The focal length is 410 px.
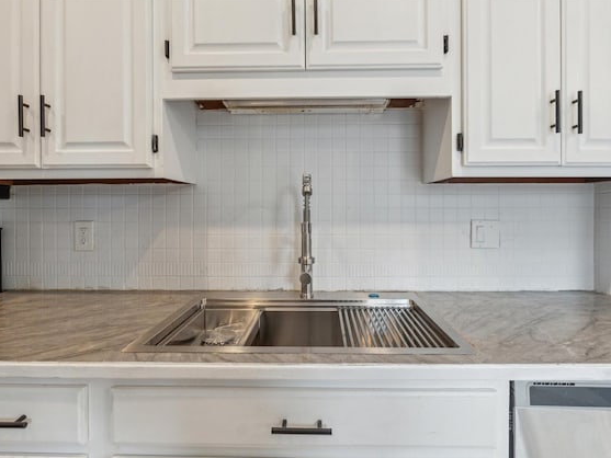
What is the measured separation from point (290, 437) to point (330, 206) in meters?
0.88

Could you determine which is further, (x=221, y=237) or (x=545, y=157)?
(x=221, y=237)

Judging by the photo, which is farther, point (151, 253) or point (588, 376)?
point (151, 253)

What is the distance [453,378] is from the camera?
2.82 feet

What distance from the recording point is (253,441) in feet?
2.89

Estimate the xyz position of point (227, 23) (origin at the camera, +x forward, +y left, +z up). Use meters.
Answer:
(1.21, 0.23, 0.61)

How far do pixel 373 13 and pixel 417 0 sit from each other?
5.3 inches

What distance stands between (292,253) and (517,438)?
937 millimetres

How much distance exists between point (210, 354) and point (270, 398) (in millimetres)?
168

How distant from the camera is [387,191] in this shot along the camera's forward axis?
1.55 metres

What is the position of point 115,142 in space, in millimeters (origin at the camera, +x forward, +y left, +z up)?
(1241, 575, 261)

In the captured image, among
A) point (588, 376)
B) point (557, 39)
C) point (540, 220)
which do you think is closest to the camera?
point (588, 376)

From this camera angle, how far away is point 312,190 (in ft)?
4.92

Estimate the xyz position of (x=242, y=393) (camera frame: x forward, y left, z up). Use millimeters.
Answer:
(882, 135, -357)

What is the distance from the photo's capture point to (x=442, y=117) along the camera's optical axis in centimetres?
129

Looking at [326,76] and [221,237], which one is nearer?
[326,76]

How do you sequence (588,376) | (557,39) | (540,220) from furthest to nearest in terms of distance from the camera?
(540,220)
(557,39)
(588,376)

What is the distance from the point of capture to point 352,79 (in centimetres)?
122

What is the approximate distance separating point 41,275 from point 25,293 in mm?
80

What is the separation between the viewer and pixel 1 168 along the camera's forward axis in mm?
1271

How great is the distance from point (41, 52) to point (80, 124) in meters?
0.25

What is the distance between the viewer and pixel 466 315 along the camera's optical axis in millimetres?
1234

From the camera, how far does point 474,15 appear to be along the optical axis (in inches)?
46.6
